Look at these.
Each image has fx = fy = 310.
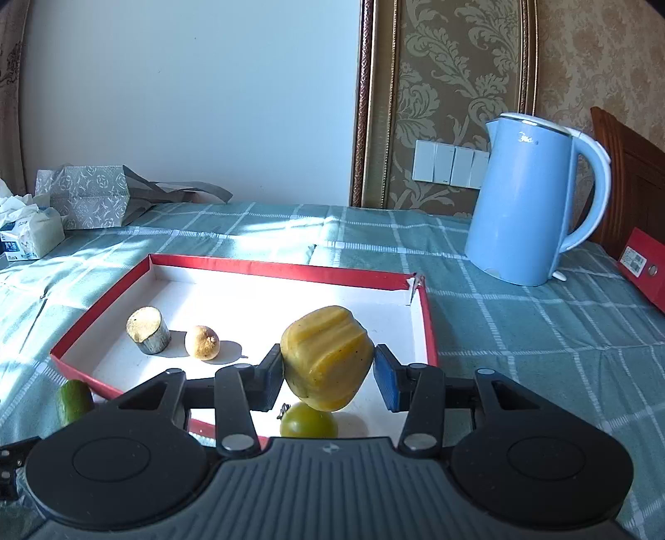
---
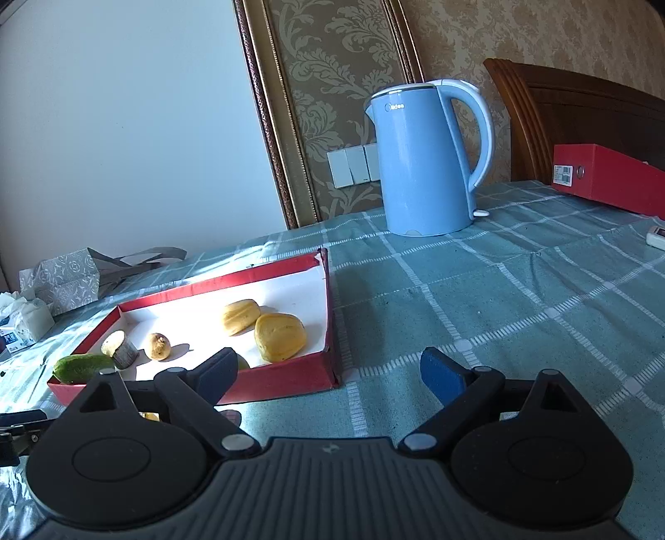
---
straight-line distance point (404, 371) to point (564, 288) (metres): 0.184
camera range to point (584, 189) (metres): 0.380
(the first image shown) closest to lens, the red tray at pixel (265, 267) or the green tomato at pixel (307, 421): green tomato
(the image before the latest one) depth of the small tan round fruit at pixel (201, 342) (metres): 0.234
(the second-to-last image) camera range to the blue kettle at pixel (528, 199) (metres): 0.347
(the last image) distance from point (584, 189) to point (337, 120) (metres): 0.551
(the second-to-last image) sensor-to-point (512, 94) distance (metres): 0.522
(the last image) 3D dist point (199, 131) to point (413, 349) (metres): 0.739
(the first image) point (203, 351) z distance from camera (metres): 0.234
